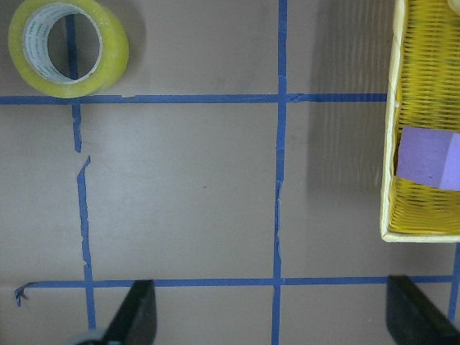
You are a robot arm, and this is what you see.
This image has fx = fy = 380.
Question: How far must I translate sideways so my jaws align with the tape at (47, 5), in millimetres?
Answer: 209 millimetres left

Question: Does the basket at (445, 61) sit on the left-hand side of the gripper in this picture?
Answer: no

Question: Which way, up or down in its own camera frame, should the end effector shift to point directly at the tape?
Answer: up

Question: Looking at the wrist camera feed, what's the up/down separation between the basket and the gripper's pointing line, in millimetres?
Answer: 129 millimetres up

